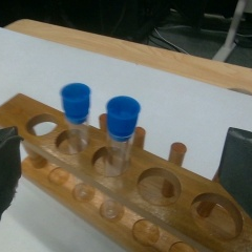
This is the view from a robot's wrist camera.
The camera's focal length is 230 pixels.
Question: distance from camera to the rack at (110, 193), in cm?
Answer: 12.6 cm

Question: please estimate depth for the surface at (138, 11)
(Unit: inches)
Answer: 60.2 in

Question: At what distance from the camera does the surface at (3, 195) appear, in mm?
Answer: 70 mm

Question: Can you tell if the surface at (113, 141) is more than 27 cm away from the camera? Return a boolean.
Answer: false

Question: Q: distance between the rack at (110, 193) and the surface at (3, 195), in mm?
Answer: 66 mm

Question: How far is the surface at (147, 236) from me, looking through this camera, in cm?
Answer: 17.3 cm

